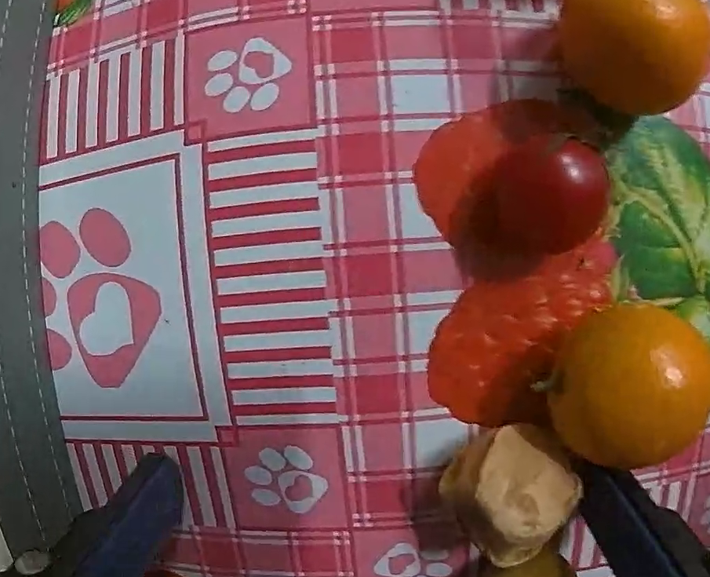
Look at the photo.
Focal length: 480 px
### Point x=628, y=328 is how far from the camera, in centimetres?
7.7 centimetres

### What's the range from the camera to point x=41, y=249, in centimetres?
10.6 centimetres

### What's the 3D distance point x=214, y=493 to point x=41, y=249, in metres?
0.077 metres

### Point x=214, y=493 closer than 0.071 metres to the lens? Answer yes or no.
no

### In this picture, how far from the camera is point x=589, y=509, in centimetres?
9.2 centimetres

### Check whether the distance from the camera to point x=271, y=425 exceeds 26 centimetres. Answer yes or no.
no

